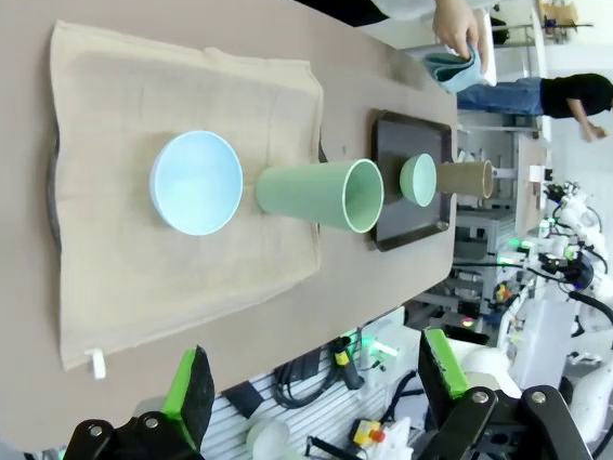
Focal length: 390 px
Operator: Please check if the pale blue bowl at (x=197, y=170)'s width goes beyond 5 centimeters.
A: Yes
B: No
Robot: A
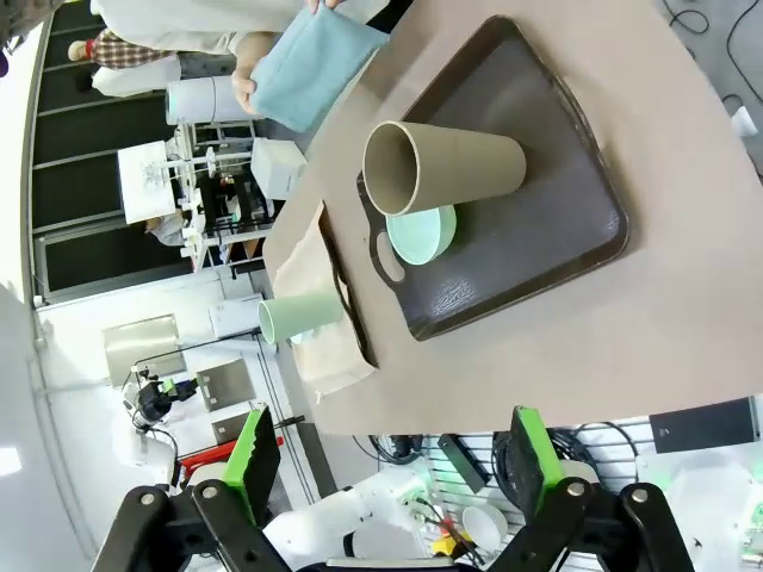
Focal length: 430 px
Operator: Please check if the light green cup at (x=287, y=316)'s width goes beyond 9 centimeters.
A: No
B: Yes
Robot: A
